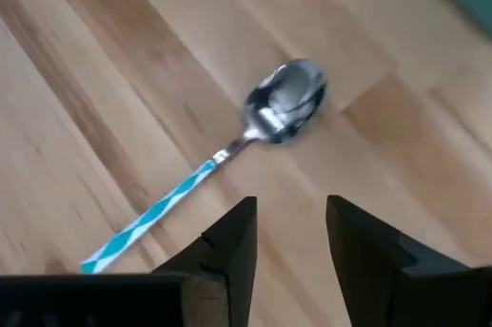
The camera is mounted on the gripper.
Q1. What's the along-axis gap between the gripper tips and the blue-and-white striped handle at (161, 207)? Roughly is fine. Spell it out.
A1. sixty-one millimetres

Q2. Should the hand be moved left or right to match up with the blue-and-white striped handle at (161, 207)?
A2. left

